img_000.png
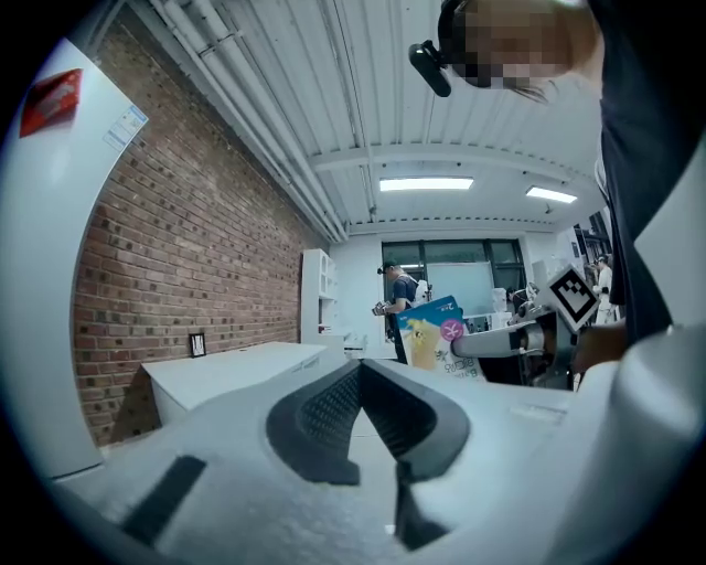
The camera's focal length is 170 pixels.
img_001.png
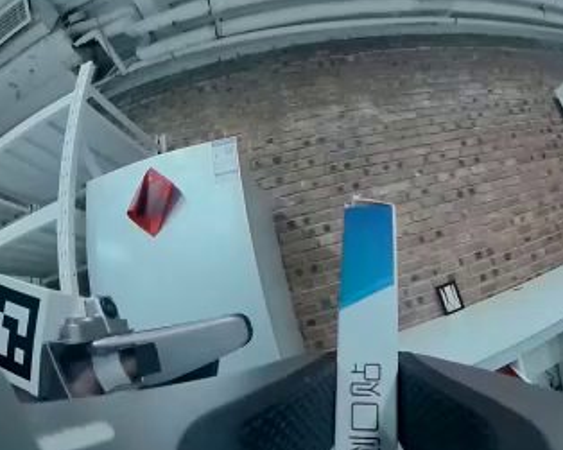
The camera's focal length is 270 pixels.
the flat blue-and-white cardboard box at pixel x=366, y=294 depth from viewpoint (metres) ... 0.1
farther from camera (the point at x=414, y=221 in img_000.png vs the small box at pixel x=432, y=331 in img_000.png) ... point at x=414, y=221 in img_000.png
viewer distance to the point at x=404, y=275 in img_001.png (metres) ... 1.2
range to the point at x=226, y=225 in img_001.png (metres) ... 0.7
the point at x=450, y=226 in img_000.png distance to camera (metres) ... 3.2
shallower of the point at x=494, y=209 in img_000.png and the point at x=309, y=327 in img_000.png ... point at x=309, y=327 in img_000.png
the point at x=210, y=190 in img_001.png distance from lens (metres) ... 0.8
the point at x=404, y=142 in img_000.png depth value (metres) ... 1.6
